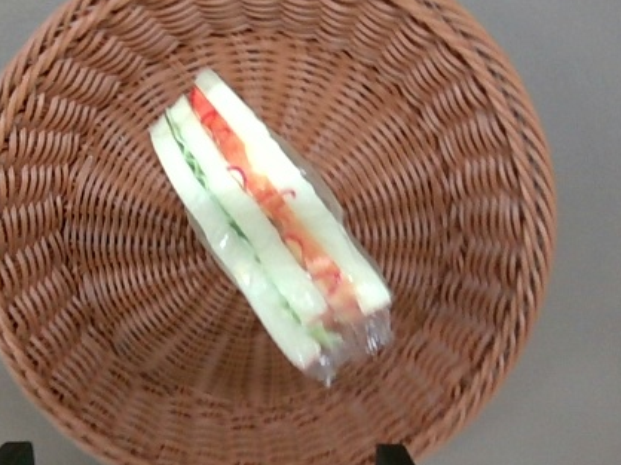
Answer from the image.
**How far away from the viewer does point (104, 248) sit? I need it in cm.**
31.7 centimetres

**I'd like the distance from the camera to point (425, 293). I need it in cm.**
34.2 centimetres

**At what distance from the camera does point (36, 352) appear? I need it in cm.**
29.3 centimetres

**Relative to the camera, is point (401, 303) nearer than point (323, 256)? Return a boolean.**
false

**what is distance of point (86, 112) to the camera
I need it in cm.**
29.7 centimetres

